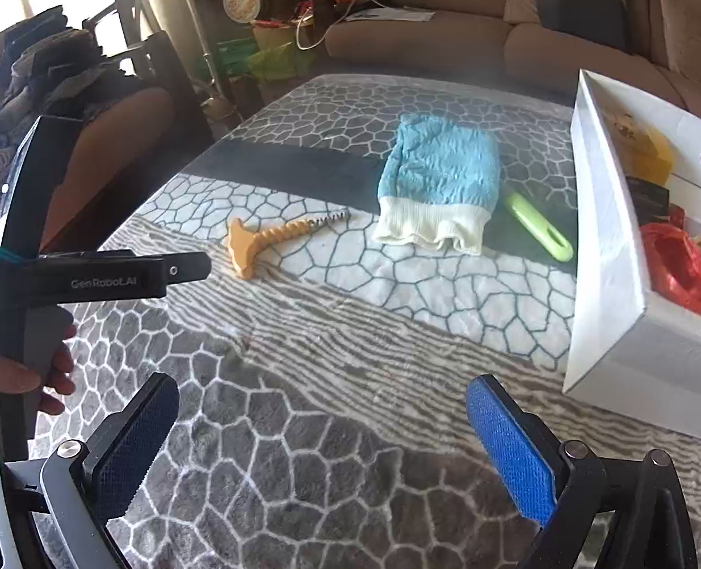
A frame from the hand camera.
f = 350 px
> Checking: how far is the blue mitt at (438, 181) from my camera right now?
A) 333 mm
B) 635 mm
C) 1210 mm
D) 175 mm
A)
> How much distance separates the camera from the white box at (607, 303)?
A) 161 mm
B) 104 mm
A)
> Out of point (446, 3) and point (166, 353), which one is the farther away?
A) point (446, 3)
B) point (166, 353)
A)
